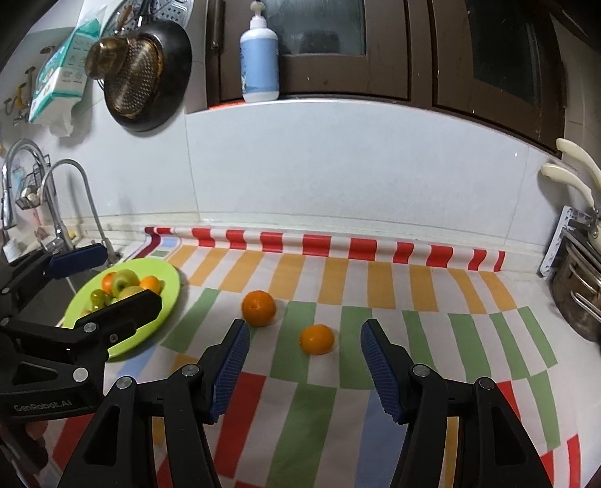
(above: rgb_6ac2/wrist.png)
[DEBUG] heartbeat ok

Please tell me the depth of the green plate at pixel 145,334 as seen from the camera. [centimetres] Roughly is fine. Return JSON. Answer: {"result_cm": 22}
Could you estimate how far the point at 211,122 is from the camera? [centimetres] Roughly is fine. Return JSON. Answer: {"result_cm": 34}
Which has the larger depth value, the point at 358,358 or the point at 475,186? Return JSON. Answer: {"result": "point at 475,186"}
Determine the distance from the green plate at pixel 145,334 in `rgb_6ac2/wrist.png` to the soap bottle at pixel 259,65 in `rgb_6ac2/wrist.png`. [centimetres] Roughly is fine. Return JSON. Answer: {"result_cm": 40}
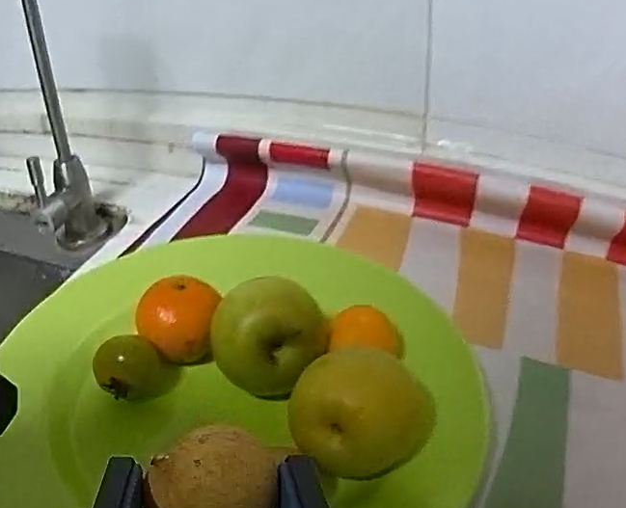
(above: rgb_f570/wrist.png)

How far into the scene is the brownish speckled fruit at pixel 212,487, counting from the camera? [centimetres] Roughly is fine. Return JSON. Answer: {"result_cm": 10}
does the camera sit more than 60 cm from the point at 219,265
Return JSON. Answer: {"result": false}
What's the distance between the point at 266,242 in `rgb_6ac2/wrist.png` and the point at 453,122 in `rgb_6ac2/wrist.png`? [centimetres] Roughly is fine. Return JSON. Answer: {"result_cm": 36}
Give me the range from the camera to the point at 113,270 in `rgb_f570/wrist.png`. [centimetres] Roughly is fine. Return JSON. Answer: {"result_cm": 31}
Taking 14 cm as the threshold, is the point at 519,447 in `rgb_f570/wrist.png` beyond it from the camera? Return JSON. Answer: {"result": true}
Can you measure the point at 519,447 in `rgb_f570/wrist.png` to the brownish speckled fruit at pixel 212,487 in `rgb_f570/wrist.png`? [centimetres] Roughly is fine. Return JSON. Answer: {"result_cm": 18}
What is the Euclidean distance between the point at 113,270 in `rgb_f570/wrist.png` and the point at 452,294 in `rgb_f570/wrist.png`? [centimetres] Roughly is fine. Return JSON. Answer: {"result_cm": 19}
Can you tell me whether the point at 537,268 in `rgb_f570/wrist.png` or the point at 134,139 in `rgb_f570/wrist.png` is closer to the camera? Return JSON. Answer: {"result": "point at 537,268 in `rgb_f570/wrist.png`"}
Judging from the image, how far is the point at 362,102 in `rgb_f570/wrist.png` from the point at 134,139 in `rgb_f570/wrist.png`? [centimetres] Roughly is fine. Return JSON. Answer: {"result_cm": 18}
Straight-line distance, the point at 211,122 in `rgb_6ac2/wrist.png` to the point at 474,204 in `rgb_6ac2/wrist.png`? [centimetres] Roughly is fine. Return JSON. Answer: {"result_cm": 45}
